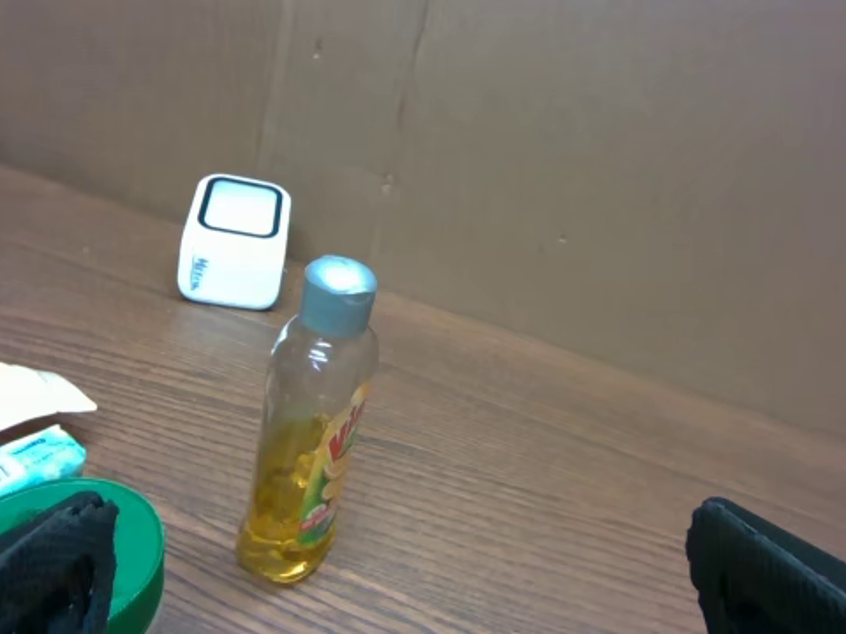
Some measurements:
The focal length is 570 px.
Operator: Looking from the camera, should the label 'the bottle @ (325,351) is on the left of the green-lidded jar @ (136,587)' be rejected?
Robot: yes
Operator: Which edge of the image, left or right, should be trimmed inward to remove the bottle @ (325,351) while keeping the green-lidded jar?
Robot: right
